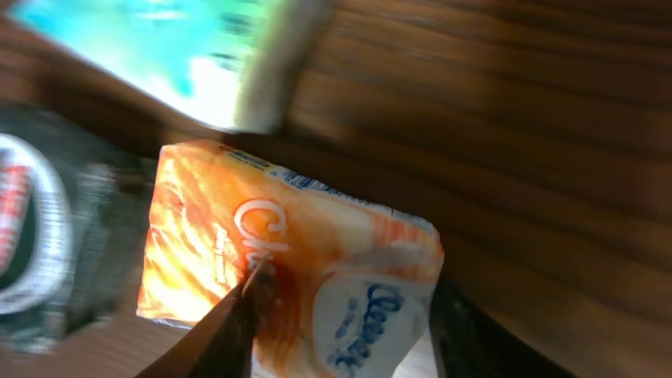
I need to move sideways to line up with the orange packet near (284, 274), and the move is 1.2 cm left.
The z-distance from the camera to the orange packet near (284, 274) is 8.6 cm.
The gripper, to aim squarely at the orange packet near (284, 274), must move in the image up.
